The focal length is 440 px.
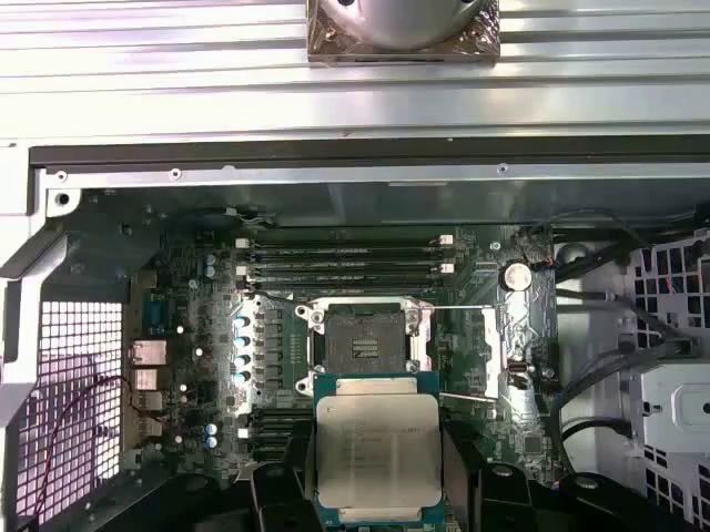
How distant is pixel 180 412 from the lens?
323 mm

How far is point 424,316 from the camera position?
0.321 m

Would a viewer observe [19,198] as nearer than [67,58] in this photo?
Yes

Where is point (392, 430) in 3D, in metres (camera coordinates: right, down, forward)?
(0.014, 0.055, 0.152)

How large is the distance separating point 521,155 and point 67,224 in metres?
0.208

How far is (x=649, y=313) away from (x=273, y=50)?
358 mm

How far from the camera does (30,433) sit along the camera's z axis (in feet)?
0.687

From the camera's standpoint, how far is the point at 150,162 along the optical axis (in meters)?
0.187

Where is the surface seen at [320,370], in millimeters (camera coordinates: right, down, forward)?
(-24, 73, 321)

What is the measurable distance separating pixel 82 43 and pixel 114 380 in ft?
0.945

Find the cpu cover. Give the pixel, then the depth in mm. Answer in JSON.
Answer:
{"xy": [497, 353], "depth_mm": 324}

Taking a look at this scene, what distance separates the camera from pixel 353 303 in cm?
32.7

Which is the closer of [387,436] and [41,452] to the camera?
[387,436]

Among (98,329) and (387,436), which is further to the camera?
(98,329)

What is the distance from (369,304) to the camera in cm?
32.6

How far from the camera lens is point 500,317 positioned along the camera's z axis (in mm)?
326

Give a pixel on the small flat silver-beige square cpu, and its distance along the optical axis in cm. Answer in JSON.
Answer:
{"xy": [377, 454], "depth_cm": 15.1}

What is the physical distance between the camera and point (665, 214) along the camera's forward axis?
307mm
